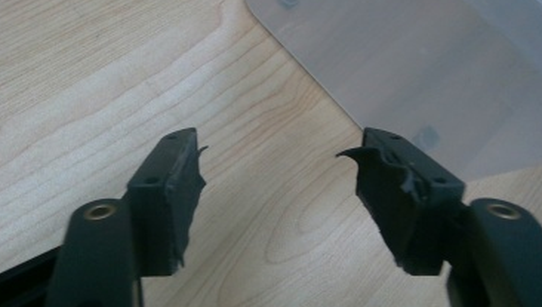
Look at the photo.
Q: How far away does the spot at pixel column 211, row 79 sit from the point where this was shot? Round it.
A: 18 cm
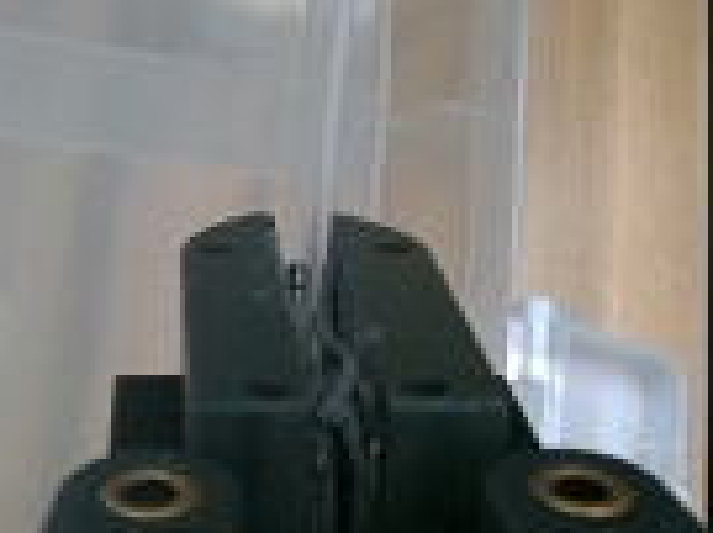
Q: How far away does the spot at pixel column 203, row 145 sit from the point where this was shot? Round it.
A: 24 cm
